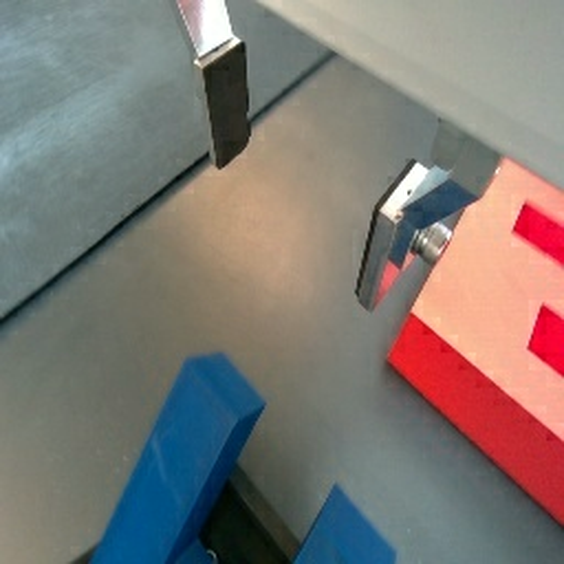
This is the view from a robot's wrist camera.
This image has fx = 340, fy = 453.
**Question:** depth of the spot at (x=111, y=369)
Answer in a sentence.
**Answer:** Judging by eye, the spot at (x=111, y=369) is 0.237 metres from the camera.

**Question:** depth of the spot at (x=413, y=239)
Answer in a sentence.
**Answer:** Judging by eye, the spot at (x=413, y=239) is 0.113 metres from the camera.

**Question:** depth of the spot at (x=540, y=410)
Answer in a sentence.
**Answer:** Judging by eye, the spot at (x=540, y=410) is 0.186 metres from the camera.

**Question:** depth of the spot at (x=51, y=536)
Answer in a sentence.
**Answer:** Judging by eye, the spot at (x=51, y=536) is 0.191 metres from the camera.

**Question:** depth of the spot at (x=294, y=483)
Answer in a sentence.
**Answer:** Judging by eye, the spot at (x=294, y=483) is 0.212 metres from the camera.

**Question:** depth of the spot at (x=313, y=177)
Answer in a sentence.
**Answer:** Judging by eye, the spot at (x=313, y=177) is 0.337 metres from the camera.

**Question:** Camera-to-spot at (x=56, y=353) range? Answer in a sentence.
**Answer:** The spot at (x=56, y=353) is at a depth of 0.239 metres.

